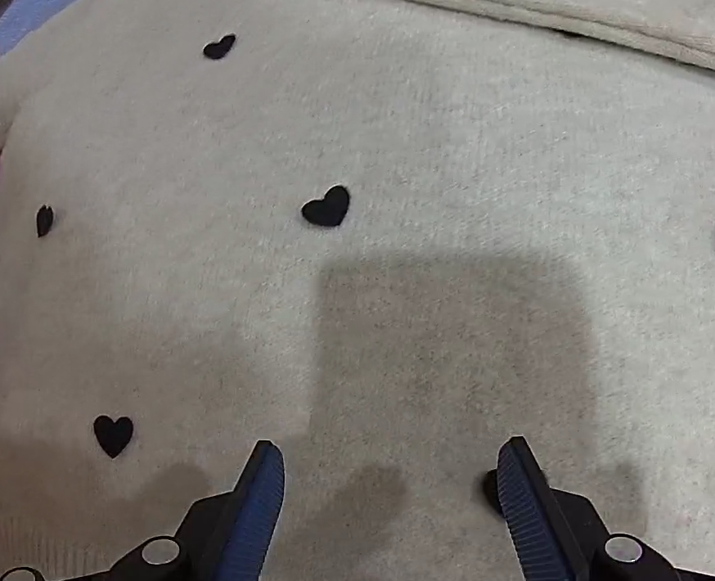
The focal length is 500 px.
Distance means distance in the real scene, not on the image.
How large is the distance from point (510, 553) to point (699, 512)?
0.211 feet

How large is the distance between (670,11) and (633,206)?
0.428ft

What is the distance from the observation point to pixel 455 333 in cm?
16.8

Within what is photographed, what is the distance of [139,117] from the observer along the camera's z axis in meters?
0.254

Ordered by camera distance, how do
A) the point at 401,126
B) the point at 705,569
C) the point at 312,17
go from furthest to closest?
the point at 312,17 > the point at 401,126 > the point at 705,569

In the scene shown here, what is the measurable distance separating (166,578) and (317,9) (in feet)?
0.888

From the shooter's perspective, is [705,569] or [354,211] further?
[354,211]

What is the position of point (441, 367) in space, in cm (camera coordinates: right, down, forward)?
(2.8, 2.5, 16.5)

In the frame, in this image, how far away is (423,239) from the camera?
0.603 feet

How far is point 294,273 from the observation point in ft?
0.631

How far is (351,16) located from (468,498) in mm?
232

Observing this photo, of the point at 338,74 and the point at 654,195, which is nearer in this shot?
the point at 654,195

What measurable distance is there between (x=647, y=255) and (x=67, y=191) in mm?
283

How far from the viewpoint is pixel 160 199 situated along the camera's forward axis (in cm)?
22.6

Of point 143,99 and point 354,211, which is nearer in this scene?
point 354,211

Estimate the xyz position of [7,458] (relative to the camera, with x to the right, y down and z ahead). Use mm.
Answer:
(-176, 79, 199)

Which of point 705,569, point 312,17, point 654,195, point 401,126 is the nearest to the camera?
point 705,569

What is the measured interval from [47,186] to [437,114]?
0.734 feet

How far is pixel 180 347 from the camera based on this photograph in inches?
7.63

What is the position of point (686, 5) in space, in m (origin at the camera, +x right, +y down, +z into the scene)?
(0.168, -0.156, 0.195)

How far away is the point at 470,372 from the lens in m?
0.162

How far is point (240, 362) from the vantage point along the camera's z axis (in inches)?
7.27

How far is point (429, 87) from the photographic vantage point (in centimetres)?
21.0
